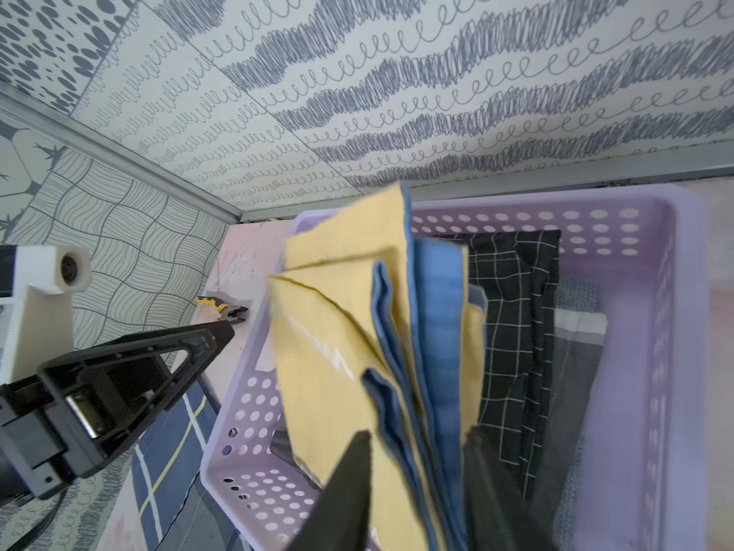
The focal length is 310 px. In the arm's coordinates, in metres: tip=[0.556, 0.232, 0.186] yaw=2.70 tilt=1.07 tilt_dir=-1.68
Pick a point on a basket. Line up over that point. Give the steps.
Basket: at (633, 244)
Spot straight below the gripper: (516, 453)
Gap right in the picture ≈ 0.090 m
Gap up in the picture ≈ 0.109 m
Picture right, in the arm's axes = (cos(yaw), sin(yaw)) = (cos(2.70), sin(2.70)) = (-0.904, 0.427)
Picture up, in the arm's axes = (-sin(yaw), cos(yaw)) = (-0.427, -0.904)
Move = gap right × picture right + gap up × picture up = 0.090 × (-0.904, 0.427) + 0.109 × (-0.427, -0.904) = (-0.128, -0.060) m
New position = tip + move = (0.556, 0.232) + (-0.128, -0.060) = (0.428, 0.172) m
Length of the move = √((-0.128)² + (-0.060)²) = 0.141 m
Lined up already (within 0.02 m)? 0.141 ≥ 0.02, so no
